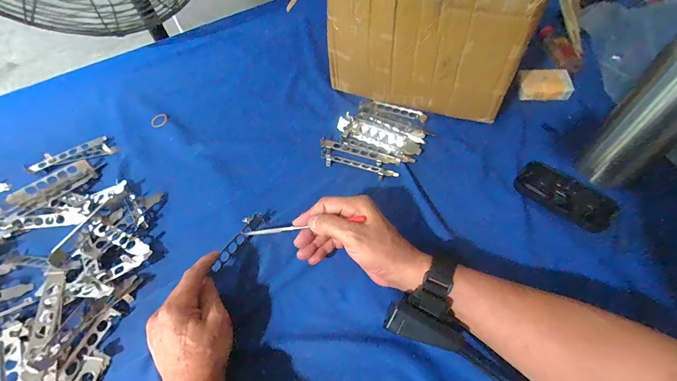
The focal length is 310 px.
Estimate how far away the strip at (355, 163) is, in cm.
47.0
